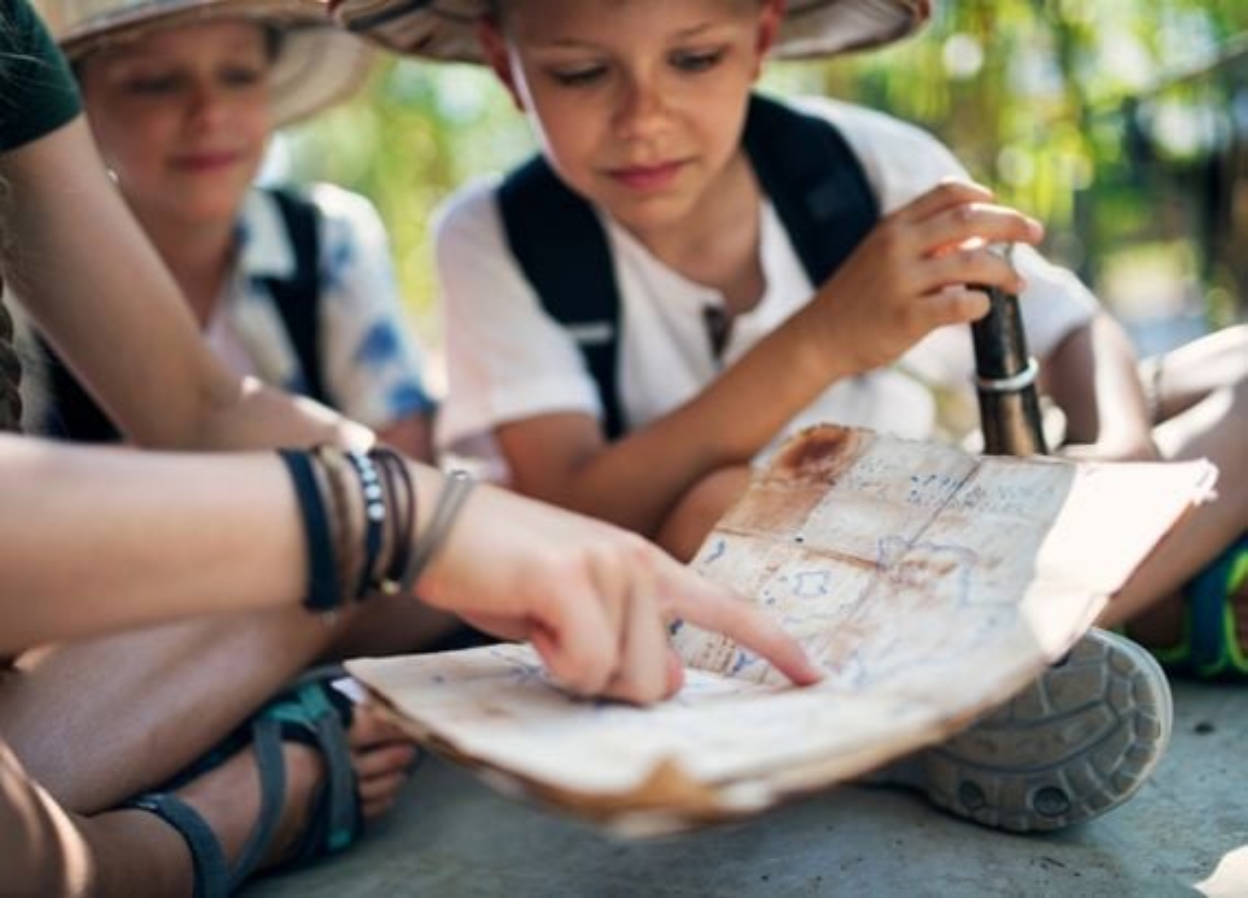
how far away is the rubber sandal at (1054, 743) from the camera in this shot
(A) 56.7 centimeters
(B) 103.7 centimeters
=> B
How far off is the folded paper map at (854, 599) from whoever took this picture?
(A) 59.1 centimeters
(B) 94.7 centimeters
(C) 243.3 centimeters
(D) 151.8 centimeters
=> B
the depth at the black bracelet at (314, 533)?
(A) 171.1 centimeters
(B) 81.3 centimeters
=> B
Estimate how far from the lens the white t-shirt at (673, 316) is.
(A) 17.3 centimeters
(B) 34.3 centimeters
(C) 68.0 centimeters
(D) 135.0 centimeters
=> D
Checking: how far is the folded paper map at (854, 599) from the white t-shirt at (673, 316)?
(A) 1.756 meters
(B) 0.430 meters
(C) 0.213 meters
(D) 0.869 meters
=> B
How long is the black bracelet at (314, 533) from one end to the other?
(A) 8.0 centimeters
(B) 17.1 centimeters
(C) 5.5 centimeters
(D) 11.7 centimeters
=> C
